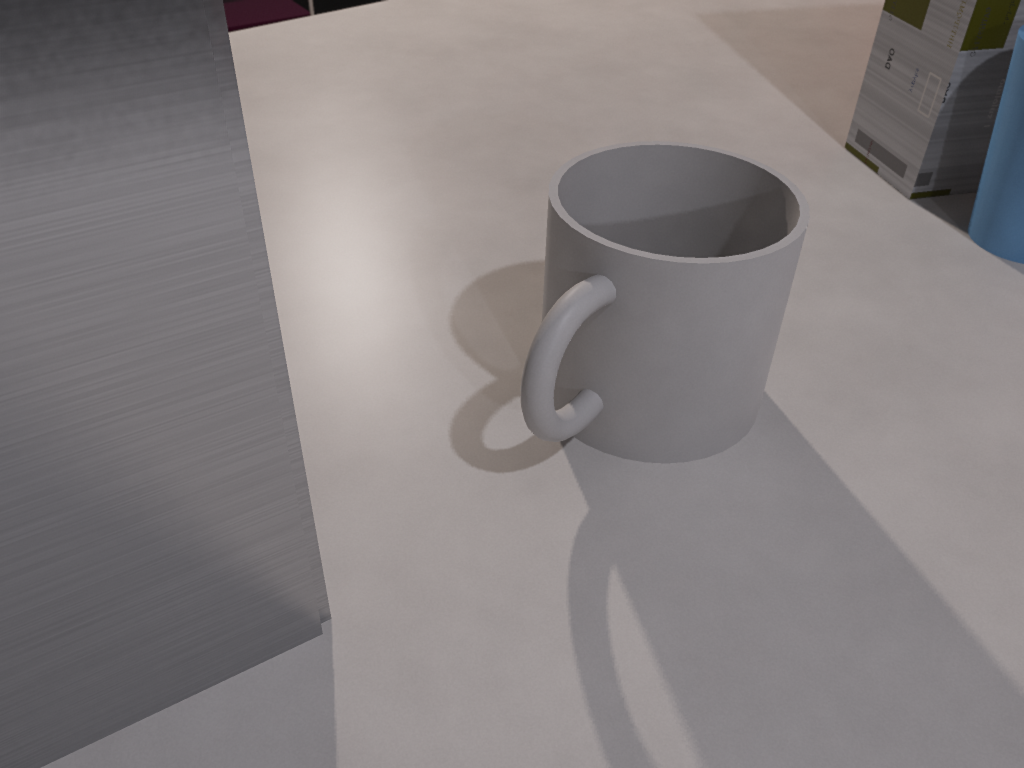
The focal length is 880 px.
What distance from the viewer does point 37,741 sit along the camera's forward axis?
211mm

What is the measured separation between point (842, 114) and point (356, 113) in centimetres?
29.8

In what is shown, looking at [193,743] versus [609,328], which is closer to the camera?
[193,743]

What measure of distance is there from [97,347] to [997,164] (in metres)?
0.391

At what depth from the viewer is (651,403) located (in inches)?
11.33

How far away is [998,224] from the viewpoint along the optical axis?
410 mm

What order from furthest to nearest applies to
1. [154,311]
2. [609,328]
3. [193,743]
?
[609,328], [193,743], [154,311]

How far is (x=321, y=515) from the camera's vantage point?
0.926 feet

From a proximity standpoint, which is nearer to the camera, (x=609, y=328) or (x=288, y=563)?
(x=288, y=563)

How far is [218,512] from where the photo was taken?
202mm

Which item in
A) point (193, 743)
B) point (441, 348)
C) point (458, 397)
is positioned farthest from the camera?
point (441, 348)

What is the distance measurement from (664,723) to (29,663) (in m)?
0.153

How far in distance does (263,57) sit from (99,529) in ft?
1.614

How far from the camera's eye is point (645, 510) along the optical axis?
0.287 meters

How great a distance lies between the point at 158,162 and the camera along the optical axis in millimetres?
151

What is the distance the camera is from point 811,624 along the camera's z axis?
0.254 metres

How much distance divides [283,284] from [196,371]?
0.214 meters

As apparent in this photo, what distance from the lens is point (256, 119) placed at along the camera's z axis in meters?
0.521

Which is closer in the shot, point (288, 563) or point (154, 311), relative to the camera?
point (154, 311)

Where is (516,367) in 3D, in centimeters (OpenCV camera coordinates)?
(0.2, -0.6, 34.4)

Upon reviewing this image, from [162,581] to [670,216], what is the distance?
0.719 ft

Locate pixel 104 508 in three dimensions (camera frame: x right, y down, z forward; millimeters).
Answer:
(-85, 26, 185)

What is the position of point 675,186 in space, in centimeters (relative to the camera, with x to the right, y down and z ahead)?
(6.0, -7.3, 32.5)
